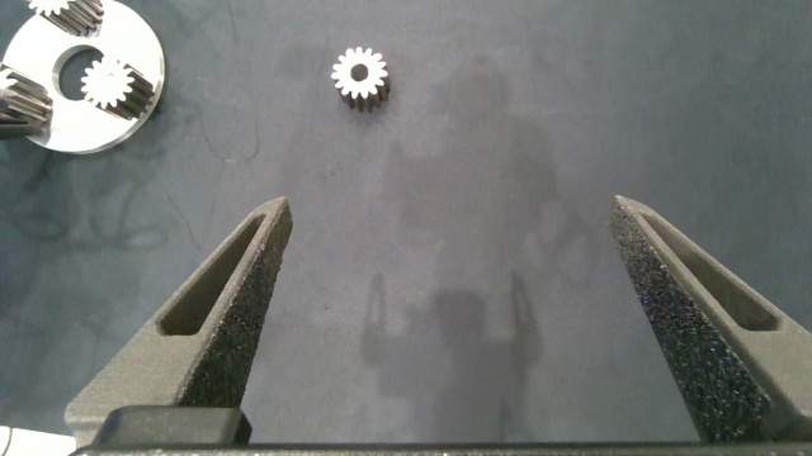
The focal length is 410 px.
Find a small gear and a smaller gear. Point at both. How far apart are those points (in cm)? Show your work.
Small gear: at (362, 75), depth ≈ 32.3 cm
Smaller gear: at (27, 103), depth ≈ 33.0 cm
Difference in the image plane ≈ 27.2 cm
Depth difference = 33.0 - 32.3 = 0.7 cm
Straight-line distance = √(difference in the image plane² + depth difference²) = √(27.2² + 0.7²) = 27.2 cm
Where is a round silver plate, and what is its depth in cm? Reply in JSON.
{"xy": [85, 132], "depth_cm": 34.1}
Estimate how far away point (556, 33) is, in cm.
33.6
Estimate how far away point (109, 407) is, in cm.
6.5
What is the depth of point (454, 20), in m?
0.34
